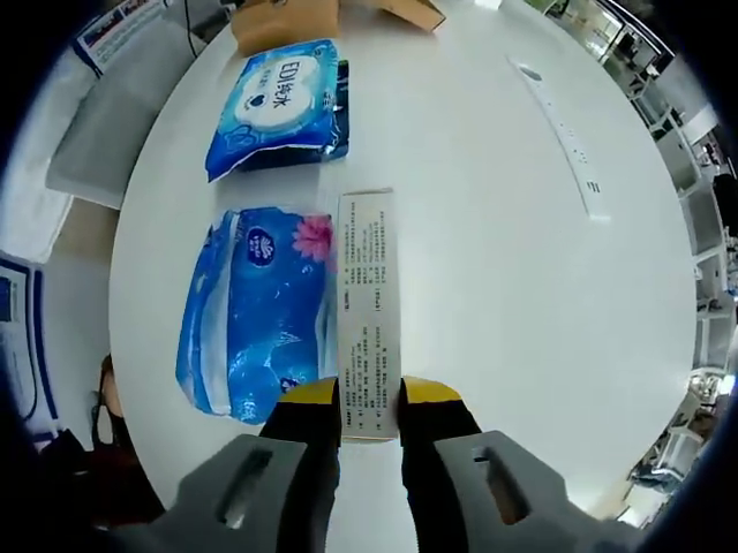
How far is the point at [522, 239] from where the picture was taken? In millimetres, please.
I'd estimate 170mm.
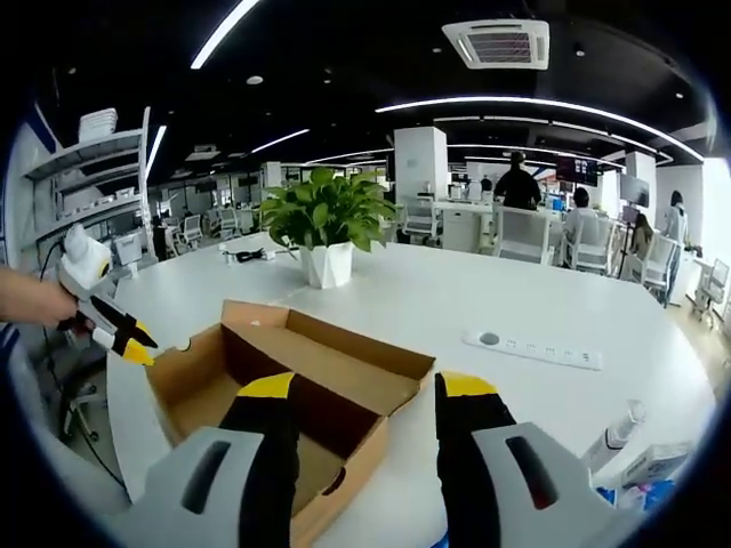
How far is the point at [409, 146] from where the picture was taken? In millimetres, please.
I'd estimate 5312mm.
